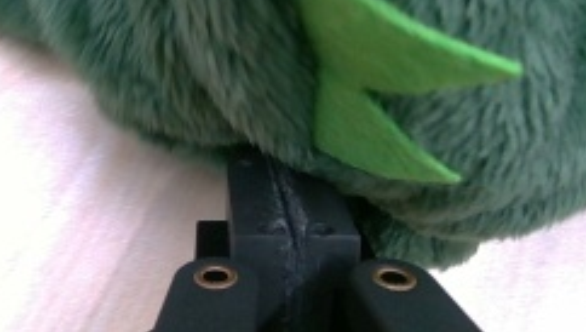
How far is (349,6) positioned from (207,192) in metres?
0.07

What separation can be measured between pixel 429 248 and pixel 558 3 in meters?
0.04

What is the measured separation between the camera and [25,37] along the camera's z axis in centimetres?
12.7

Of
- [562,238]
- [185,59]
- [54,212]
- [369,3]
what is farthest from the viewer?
[562,238]

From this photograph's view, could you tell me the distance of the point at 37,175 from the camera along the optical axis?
4.53 inches

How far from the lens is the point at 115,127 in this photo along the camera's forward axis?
123 millimetres

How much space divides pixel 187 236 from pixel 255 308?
5.6cm

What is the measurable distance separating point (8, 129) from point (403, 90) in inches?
3.59

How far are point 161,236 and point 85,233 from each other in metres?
0.02

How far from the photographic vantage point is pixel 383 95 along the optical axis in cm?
7.2

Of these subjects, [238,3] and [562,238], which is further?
[562,238]

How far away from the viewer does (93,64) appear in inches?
3.16

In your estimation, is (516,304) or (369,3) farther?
(516,304)

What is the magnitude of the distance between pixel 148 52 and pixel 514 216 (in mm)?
69

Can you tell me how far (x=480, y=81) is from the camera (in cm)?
7.6

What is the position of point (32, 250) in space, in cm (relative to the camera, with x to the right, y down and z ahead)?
(-5.7, 1.9, 10.9)

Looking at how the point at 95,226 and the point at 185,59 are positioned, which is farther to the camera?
the point at 95,226

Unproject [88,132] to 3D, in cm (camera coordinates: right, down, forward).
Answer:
(-4.9, -0.8, 12.2)

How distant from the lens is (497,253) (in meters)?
0.13

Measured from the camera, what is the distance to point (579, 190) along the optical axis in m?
0.09

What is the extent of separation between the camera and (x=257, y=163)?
3.69 inches

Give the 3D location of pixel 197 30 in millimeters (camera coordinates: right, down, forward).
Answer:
(-15, -21, 79)

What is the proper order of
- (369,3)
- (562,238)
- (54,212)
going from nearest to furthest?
(369,3), (54,212), (562,238)
